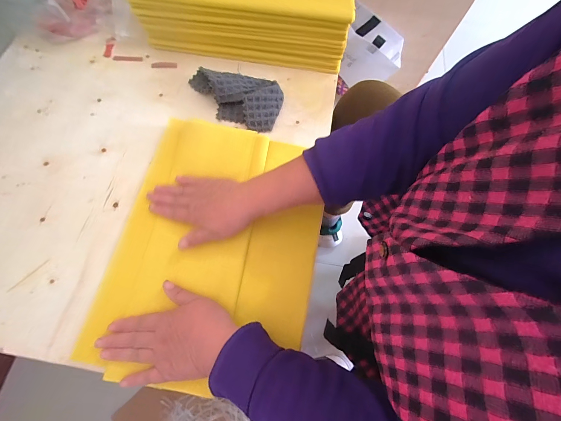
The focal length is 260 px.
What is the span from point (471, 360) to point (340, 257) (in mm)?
650

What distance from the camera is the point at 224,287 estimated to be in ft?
1.156

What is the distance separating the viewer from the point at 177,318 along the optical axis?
12.34 inches

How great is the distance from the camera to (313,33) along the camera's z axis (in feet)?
1.472

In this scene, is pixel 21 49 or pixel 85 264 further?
pixel 21 49

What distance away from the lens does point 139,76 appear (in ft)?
1.618

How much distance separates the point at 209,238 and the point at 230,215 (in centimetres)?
4.5

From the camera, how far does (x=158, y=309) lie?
340 millimetres

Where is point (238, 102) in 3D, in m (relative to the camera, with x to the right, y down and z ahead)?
(-0.074, -0.188, 0.459)

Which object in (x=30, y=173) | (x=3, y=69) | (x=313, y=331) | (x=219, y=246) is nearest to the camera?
(x=219, y=246)

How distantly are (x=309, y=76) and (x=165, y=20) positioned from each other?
0.897 feet

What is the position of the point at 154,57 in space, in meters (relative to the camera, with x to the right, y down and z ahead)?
(-0.246, -0.300, 0.514)

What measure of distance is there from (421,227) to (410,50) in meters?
0.923

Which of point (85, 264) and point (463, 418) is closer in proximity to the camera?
point (463, 418)

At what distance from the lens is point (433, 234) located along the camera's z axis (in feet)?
0.634

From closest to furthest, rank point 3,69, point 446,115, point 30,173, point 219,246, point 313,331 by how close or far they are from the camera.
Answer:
point 446,115
point 219,246
point 30,173
point 3,69
point 313,331

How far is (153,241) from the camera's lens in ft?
1.246

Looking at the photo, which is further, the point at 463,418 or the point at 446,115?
the point at 446,115

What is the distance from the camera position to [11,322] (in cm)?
35.0

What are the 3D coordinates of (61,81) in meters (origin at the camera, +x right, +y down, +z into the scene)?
(-0.407, -0.240, 0.489)

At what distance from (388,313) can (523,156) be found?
0.147m

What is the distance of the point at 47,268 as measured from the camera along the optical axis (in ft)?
1.229

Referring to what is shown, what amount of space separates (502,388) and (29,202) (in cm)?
58.0
